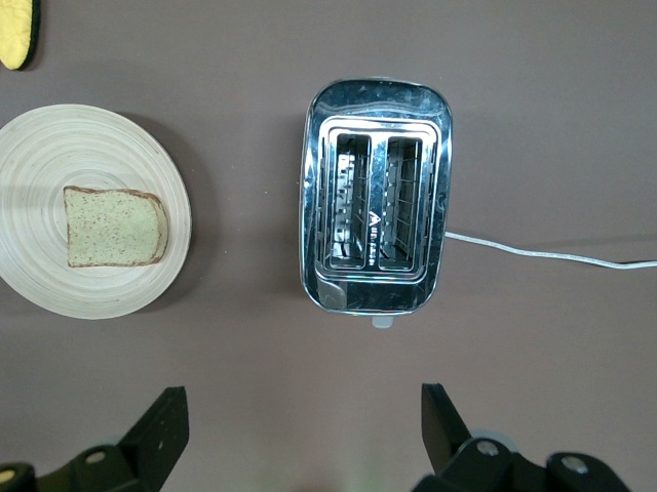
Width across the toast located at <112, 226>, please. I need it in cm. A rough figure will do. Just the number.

14

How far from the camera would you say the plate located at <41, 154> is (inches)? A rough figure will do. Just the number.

22

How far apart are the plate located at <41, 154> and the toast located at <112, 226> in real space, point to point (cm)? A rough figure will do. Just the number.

14

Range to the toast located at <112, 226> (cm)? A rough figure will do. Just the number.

56

